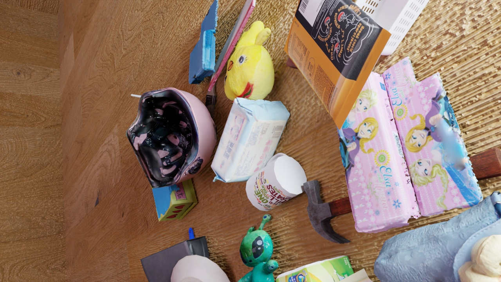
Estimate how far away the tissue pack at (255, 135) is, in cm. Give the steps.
Endpoints: (265, 100), (234, 182)
Real size: about 17.2 cm
Size in the image = sqrt((265 - 234)^2 + (182 - 100)^2) = 88 px
Focal length: about 360 px
Depth = focal length * real size / size in the image = 360 * 17.2 / 88 = 70.4 cm
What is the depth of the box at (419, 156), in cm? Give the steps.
Endpoints: (390, 67), (433, 215)
Real size: about 21.0 cm
Size in the image = sqrt((433 - 390)^2 + (215 - 67)^2) = 154 px
Depth = focal length * real size / size in the image = 360 * 21.0 / 154 = 49.1 cm
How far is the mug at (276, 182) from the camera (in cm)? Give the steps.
Endpoints: (247, 196), (302, 167)
Real size: about 11.7 cm
Size in the image = sqrt((302 - 247)^2 + (196 - 167)^2) = 62 px
Depth = focal length * real size / size in the image = 360 * 11.7 / 62 = 67.9 cm
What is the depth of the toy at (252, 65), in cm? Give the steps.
Endpoints: (254, 21), (254, 100)
Real size: about 16.2 cm
Size in the image = 100 - 21 = 79 px
Depth = focal length * real size / size in the image = 360 * 16.2 / 79 = 73.8 cm
